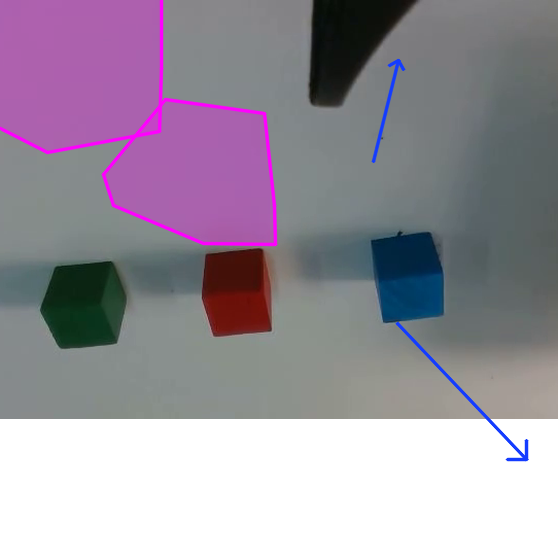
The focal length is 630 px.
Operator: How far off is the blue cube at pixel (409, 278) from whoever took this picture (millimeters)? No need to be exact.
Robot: approximately 477mm
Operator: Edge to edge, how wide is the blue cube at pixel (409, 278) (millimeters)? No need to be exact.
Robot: approximately 51mm
